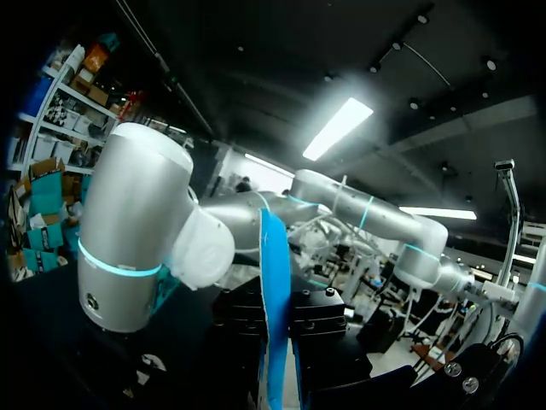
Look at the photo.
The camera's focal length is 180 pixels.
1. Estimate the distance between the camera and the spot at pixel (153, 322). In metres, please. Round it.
0.3 m
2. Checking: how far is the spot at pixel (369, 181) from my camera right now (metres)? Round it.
4.0 m
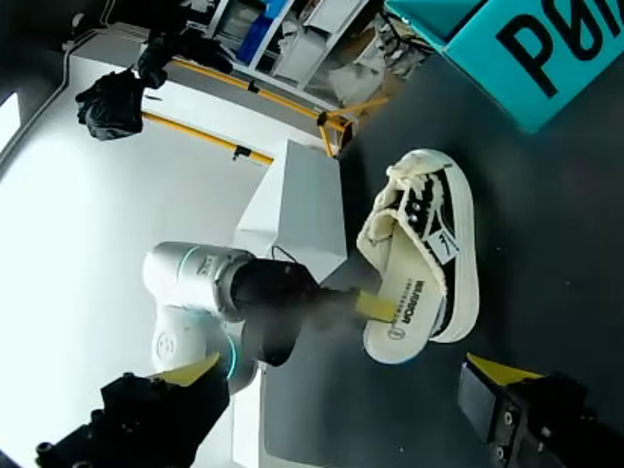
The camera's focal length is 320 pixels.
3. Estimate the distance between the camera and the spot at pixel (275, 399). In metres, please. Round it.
0.7 m
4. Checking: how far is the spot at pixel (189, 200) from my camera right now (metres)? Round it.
1.8 m
